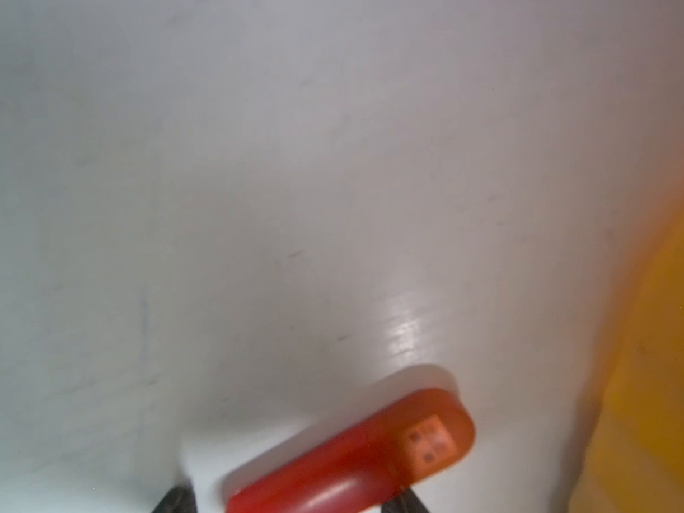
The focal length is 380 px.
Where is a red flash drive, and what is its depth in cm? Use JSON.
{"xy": [416, 437], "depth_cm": 8.0}
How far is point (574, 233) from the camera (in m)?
0.07
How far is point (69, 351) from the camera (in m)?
0.07
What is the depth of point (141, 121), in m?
0.06
